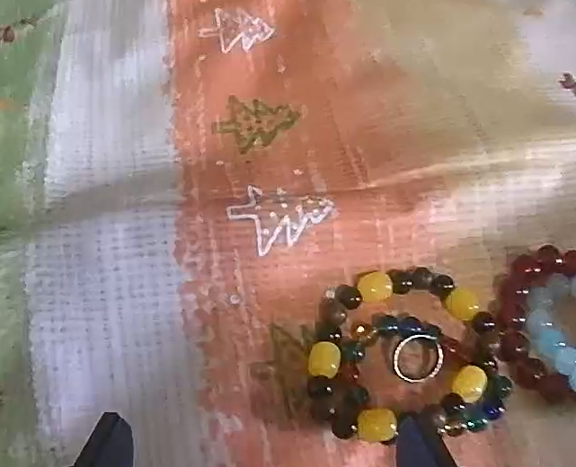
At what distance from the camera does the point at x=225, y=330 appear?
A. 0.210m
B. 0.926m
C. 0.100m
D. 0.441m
A. 0.210m
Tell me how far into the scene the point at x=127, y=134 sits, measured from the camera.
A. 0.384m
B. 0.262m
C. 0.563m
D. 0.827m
B. 0.262m
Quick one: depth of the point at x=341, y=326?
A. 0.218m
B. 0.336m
A. 0.218m
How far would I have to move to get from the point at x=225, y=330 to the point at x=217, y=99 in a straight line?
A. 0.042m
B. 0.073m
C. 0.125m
C. 0.125m
